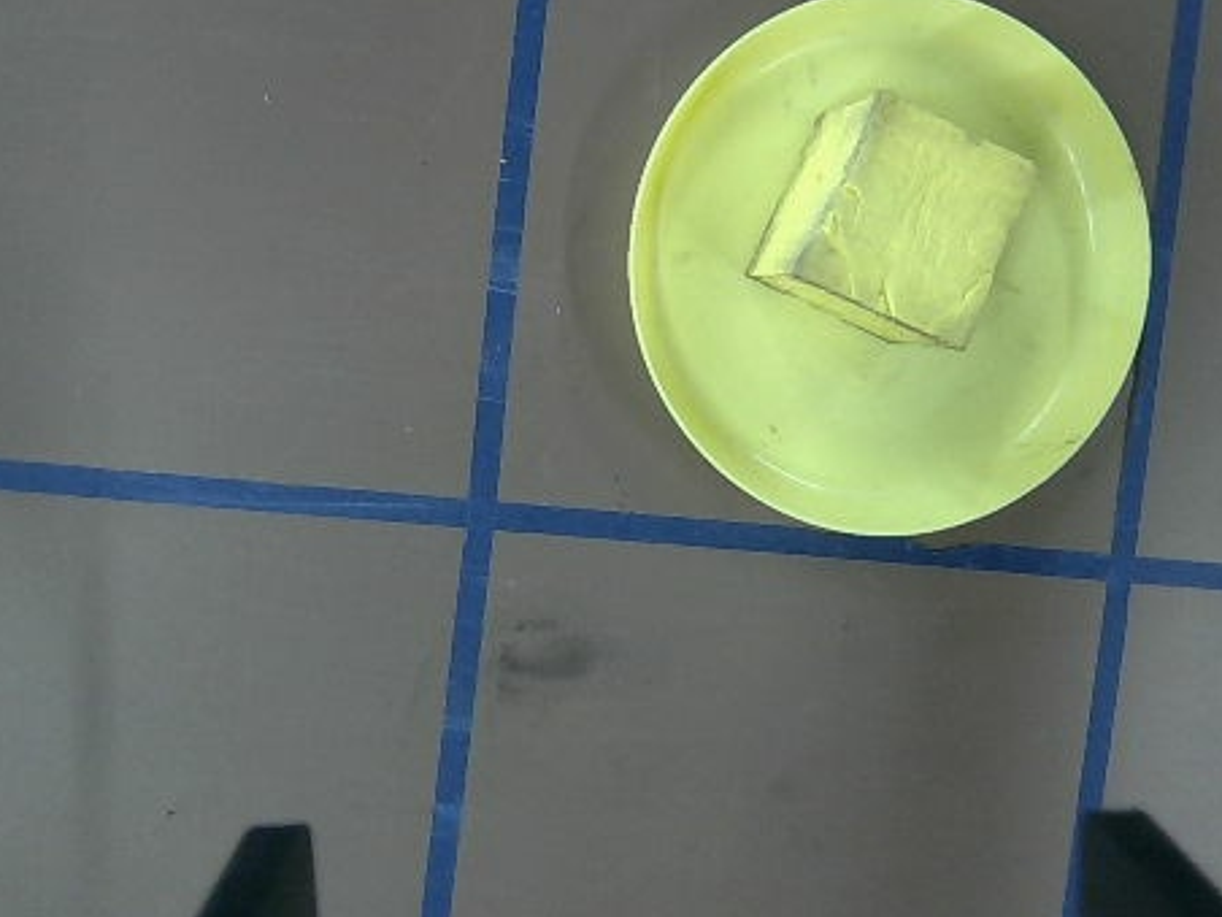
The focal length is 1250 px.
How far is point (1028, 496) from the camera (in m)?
0.453
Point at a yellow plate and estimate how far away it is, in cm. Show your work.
Location: (852, 434)
Opposite edges: (631, 261), (1147, 261)
Apparent size = 1147 - 631 = 516 px
Actual size ≈ 18.3 cm
Depth = focal length × actual size / apparent size = 1250 × 18.3 / 516 = 44.3 cm
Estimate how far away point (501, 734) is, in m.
0.431
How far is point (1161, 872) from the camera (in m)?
0.128
